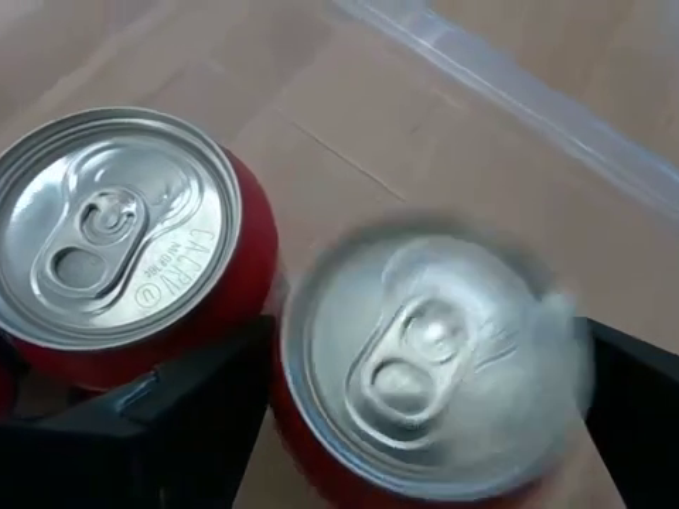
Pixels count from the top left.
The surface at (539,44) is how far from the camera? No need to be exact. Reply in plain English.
Approximately 11in.
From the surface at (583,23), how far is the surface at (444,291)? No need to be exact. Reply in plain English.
I get 11in.
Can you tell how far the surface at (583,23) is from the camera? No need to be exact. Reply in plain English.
Roughly 11in from the viewpoint.
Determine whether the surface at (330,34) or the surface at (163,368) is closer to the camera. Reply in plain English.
Pretty sure it's the surface at (163,368).
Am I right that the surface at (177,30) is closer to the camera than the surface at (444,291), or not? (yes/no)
No
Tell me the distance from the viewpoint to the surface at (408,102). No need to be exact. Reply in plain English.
About 10in.
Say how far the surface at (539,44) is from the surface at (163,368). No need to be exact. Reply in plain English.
Best guess: 11in.
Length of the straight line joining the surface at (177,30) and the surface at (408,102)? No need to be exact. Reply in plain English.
Straight line: 5in.
